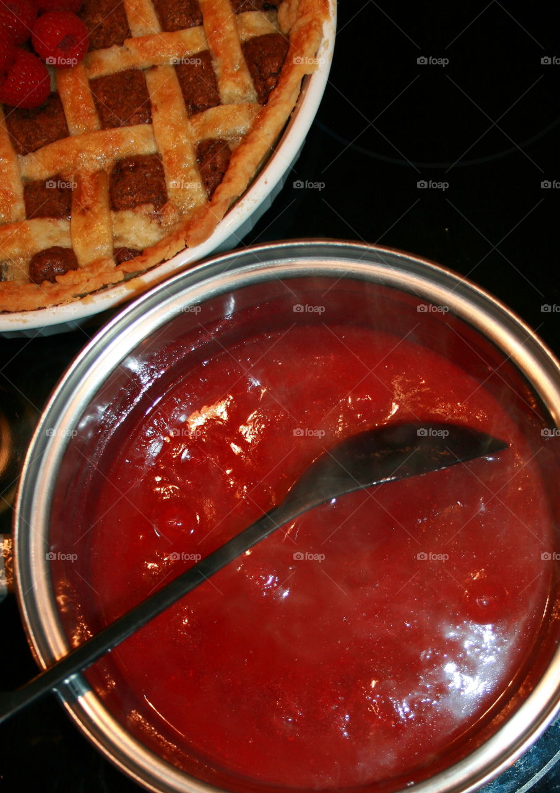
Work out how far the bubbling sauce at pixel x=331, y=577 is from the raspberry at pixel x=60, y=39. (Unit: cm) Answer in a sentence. From the bubbling sauce at pixel x=331, y=577 to the raspberry at pixel x=60, y=39 it is 22.4 centimeters.
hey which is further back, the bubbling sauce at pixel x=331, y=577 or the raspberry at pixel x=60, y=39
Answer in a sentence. For the bubbling sauce at pixel x=331, y=577 versus the raspberry at pixel x=60, y=39, the deeper object is the raspberry.
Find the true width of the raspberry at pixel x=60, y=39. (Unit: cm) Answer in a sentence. The real-world width of the raspberry at pixel x=60, y=39 is close to 2.0 centimeters.
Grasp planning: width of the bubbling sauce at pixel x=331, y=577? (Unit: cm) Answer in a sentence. The breadth of the bubbling sauce at pixel x=331, y=577 is about 15.0 centimeters.
